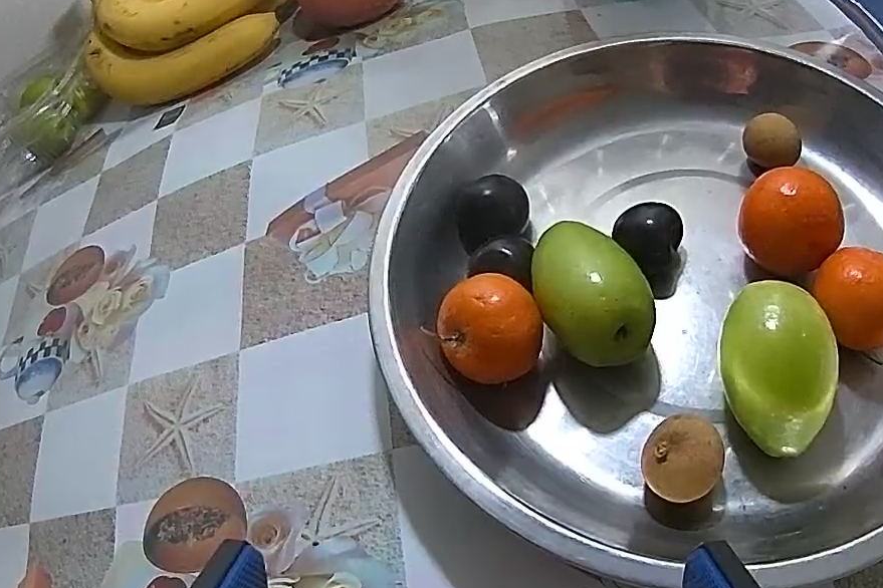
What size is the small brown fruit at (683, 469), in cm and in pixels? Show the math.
Real size ~ 2.6 cm
Opposite edges: (683, 414), (683, 503)
Size in the image = 503 - 414 = 89 px
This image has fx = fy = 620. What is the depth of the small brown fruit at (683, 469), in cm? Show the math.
Depth = focal length * real size / size in the image = 620 * 2.6 / 89 = 18.1 cm
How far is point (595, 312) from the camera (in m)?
0.184
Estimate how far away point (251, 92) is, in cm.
34.1
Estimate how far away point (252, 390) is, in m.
0.244
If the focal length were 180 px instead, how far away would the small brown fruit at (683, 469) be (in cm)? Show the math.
Depth = focal length * real size / size in the image = 180 * 2.6 / 89 = 5.3 cm
